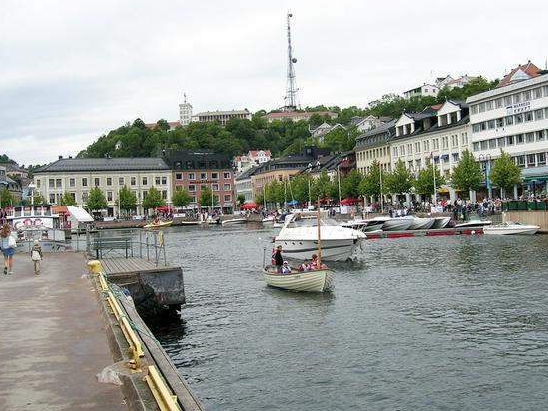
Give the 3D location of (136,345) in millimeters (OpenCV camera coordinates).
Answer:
(-2399, 2453, 11911)

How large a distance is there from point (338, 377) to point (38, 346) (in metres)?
7.83

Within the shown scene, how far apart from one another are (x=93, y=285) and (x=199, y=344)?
459cm

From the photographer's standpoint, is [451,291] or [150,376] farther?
[451,291]

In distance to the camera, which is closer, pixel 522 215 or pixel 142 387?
pixel 142 387

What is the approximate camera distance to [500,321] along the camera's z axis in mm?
24611

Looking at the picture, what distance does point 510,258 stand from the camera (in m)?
46.0

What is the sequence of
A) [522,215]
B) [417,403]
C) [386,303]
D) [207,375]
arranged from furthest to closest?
[522,215], [386,303], [207,375], [417,403]

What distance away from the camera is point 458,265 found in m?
43.6

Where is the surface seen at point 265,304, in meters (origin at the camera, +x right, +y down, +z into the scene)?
(-0.39, 4.53, 31.19)

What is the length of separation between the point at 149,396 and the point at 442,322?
1713 cm

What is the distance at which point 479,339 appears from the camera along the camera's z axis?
71.9 feet

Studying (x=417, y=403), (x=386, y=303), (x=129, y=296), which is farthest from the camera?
(x=386, y=303)

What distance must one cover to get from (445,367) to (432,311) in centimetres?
879

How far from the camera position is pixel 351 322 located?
2578 cm

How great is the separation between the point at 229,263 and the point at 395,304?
81.7 feet

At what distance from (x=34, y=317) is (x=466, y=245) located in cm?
4740

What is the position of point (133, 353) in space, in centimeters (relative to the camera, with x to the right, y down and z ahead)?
(-244, 258, 1187)

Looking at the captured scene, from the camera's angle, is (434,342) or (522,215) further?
(522,215)

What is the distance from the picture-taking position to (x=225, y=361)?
20.4 meters

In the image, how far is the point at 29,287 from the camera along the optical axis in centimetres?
2479

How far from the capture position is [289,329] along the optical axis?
25.0 metres

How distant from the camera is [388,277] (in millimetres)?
39352
